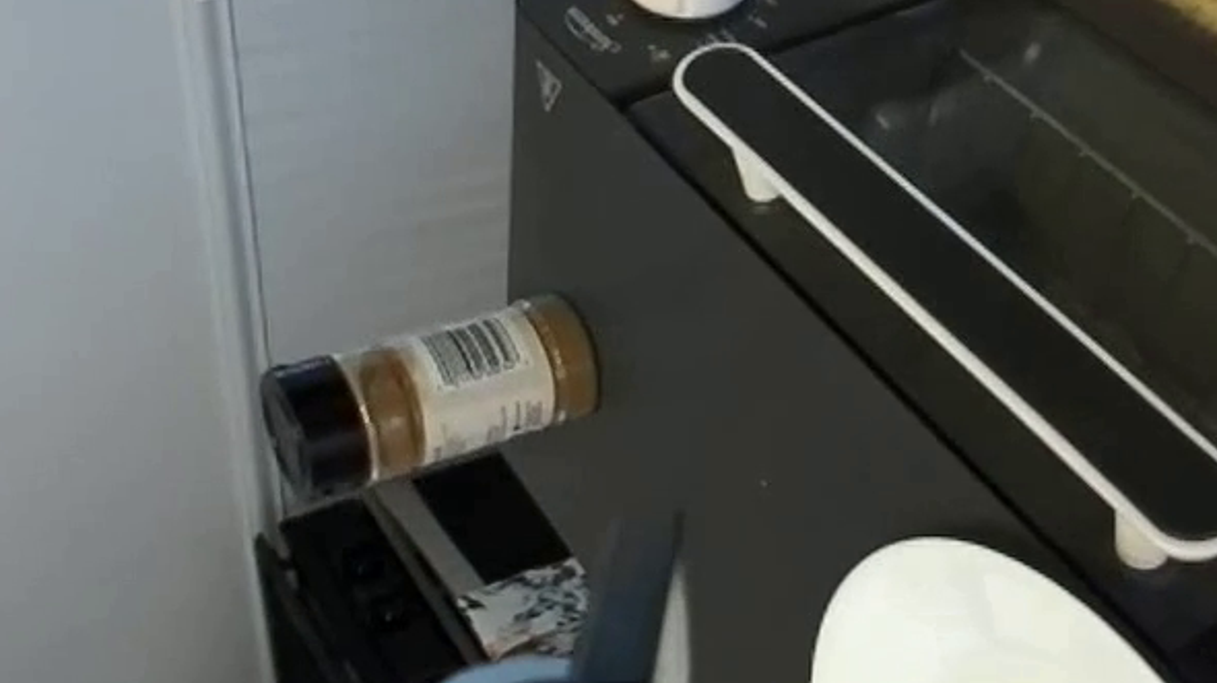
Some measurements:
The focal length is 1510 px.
Q: What's the real length of the spice jar, longest dimension?
A: Approximately 105 millimetres
Q: Hey, how wide's the spice jar?
A: Approximately 43 millimetres
Q: Give me the depth of the spice jar.
A: Approximately 483 millimetres
